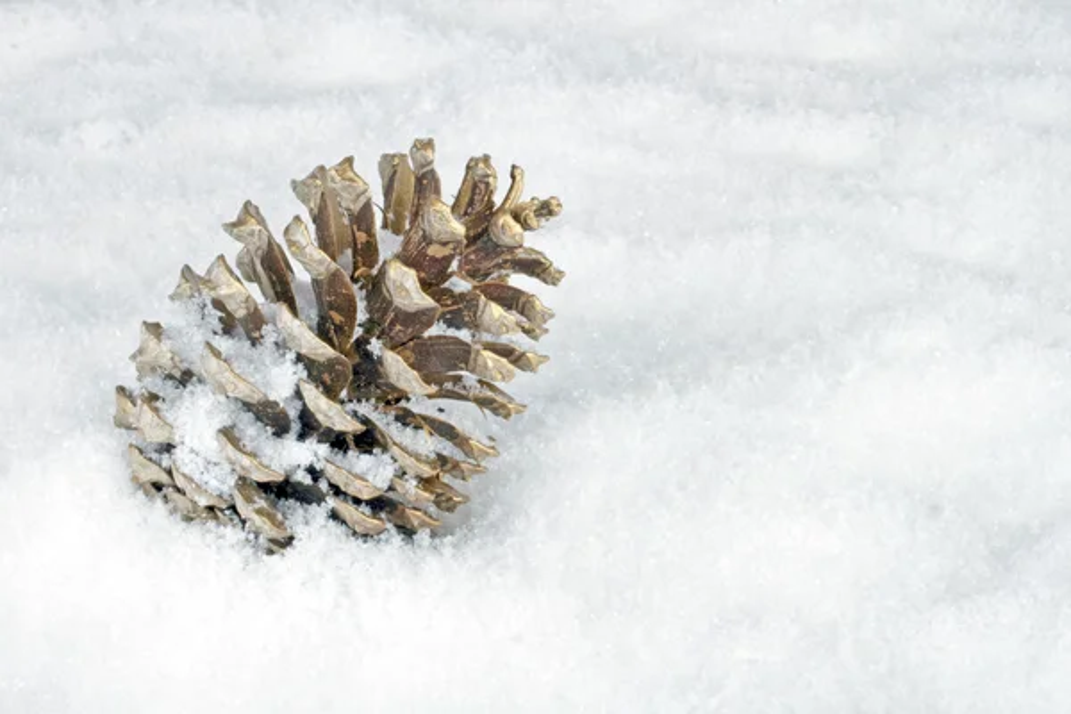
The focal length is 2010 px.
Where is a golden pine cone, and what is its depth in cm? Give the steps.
Position in the image: (343, 354)
Endpoints: (154, 497), (557, 200)
Size in the image = sqrt((557 - 154)^2 + (497 - 200)^2) = 501 px
True size: about 7.5 cm
Depth = focal length * true size / size in the image = 2010 * 7.5 / 501 = 30.1 cm
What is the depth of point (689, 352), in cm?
36.3
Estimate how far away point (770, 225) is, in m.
0.397
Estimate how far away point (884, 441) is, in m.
0.342
